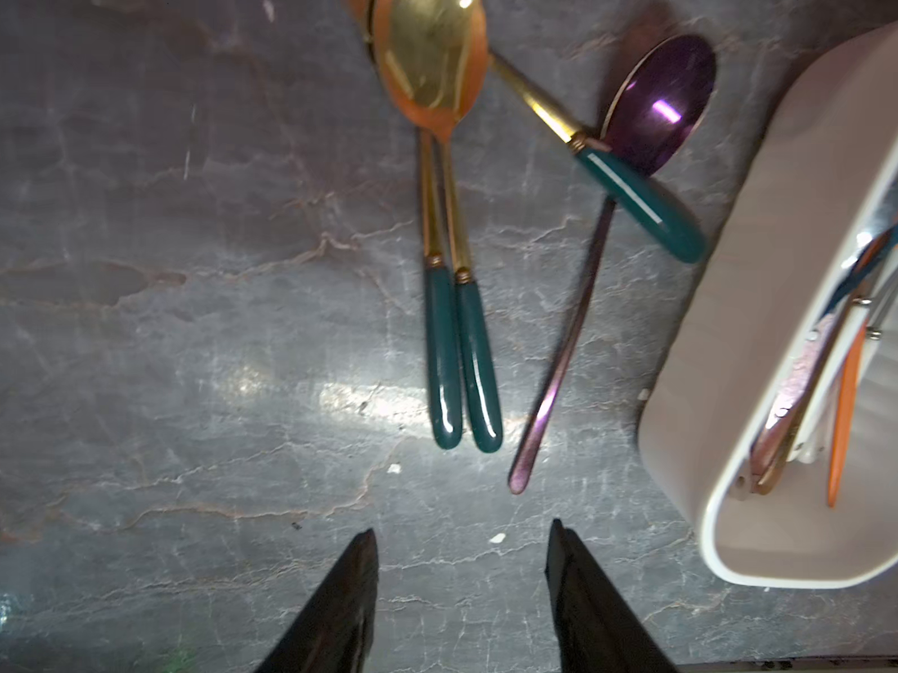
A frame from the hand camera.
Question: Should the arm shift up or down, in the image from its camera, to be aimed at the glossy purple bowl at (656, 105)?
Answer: up

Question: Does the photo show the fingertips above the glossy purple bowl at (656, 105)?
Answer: no

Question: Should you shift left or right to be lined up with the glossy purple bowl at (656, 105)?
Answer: right

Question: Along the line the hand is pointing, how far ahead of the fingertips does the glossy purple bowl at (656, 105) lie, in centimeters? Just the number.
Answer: 10.6

